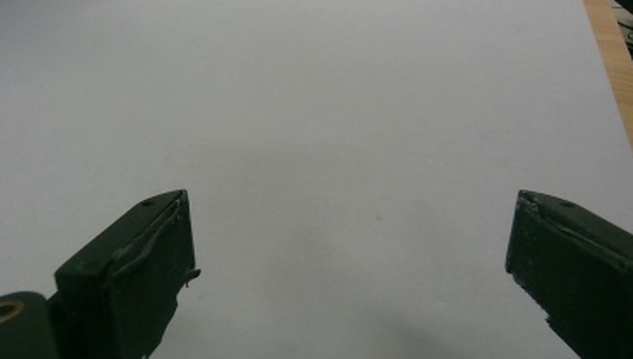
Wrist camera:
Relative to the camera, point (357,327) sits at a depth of 12.7 cm.
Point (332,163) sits 17.2 cm from the camera.
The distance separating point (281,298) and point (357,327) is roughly 2.9 cm.
